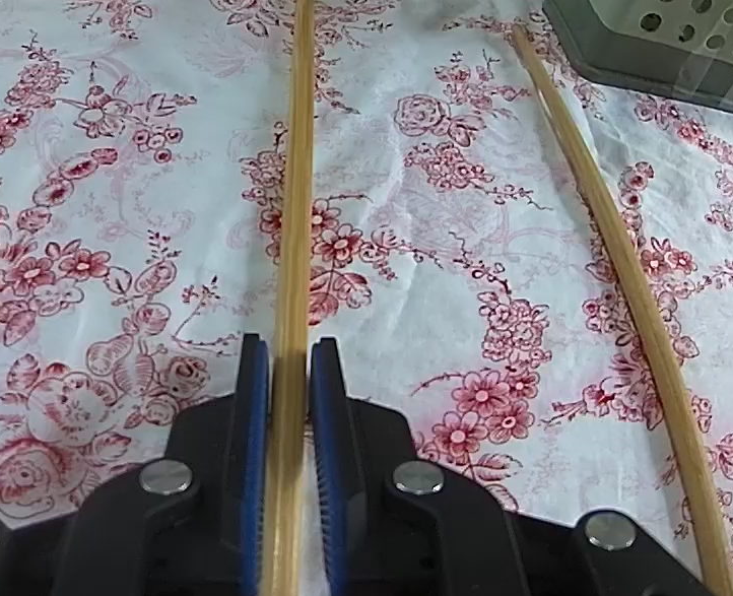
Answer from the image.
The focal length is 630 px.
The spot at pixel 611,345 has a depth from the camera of 15.5 cm.
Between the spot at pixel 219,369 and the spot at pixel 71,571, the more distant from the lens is the spot at pixel 219,369.
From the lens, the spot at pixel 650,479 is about 13.7 cm away.
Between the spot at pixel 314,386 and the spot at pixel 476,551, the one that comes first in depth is the spot at pixel 476,551.
